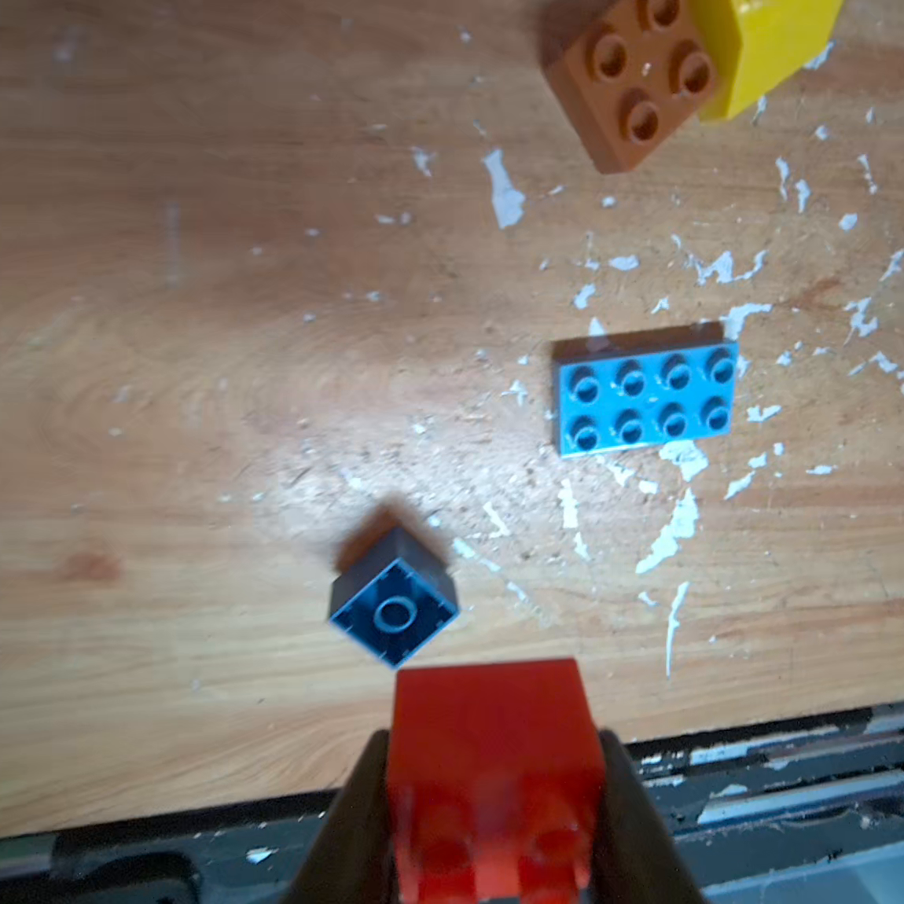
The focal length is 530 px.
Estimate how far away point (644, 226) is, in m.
0.168
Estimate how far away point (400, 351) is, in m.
0.168
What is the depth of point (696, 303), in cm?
18.1
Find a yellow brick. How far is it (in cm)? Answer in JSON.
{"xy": [765, 37], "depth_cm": 13.0}
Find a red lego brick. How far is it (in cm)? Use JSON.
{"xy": [497, 761], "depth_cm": 7.8}
